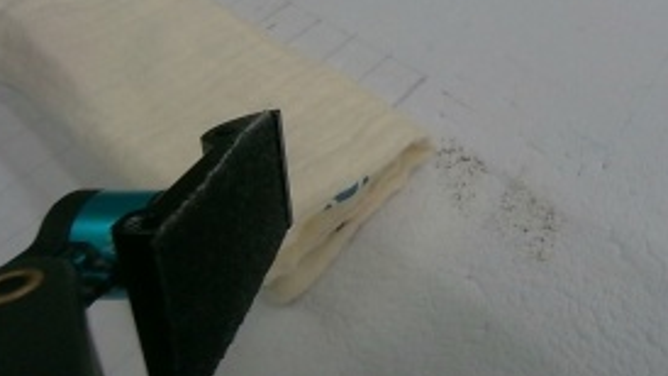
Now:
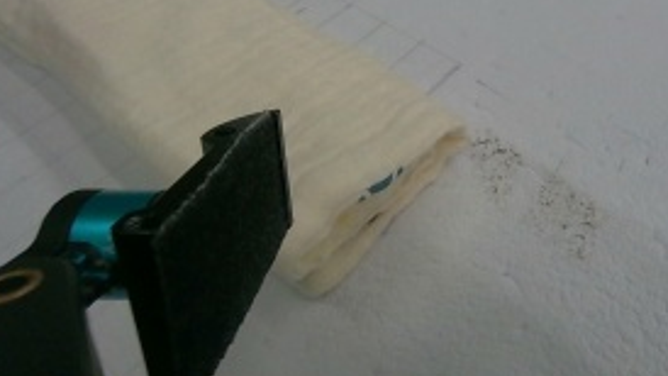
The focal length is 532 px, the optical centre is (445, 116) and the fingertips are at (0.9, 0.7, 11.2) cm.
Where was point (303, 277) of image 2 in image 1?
[271, 283]
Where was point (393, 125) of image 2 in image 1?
[360, 136]
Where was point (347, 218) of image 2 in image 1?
[314, 226]
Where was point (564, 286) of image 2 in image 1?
[524, 287]
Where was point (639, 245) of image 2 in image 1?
[597, 246]
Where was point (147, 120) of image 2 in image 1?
[120, 135]
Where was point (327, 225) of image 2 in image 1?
[295, 232]
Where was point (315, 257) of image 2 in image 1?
[283, 264]
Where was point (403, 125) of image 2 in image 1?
[369, 136]
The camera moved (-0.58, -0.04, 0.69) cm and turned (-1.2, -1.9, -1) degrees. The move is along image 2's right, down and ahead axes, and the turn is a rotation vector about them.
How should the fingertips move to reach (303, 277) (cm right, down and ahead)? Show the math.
Same point in image 1: (271, 283)
Lens distortion: small, but the point shifts too little to triangulate reliably
Depth by eye ≈ 14.2 cm
Right of the camera = (x - centre x) · depth / focal length = (303 - 445) · 14.2 / 532 = -3.8 cm
Down from the camera = (y - centre y) · depth / focal length = (277 - 116) · 14.2 / 532 = 4.3 cm
Offset = (right, down, depth) - fingertips = (-3.8, 4.3, 14.2) - (0.9, 0.7, 11.2) = (-4.7, 3.6, 3.0) cm
Between the fingers? no
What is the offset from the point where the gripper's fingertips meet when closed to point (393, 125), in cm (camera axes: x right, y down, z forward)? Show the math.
Same point in image 1: (360, 136)
Lens distortion: small
Without the rotation = (360, 136) rotated by (1.2, 1.9, 1) degrees = (378, 123)
Parallax in x = 378 - 393 = -15 px
Pixels from centre = 378 - 445 = -67 px
Depth = (focal length · move right - pixels from centre · move ahead) / parallax = (532 · (-0.58) - (-67) · 0.69) / (-15) = (-308.56 - (-46.23)) / (-15) = -262.33 / (-15) = 17.5 cm
Right of the camera = (x - centre x) · depth / focal length = (393 - 445) · 17.5 / 532 = -1.7 cm
Down from the camera = (y - centre y) · depth / focal length = (125 - 116) · 17.5 / 532 = 0.3 cm
Offset = (right, down, depth) - fingertips = (-1.7, 0.3, 17.5) - (0.9, 0.7, 11.2) = (-2.6, -0.4, 6.3) cm
Between the fingers? no
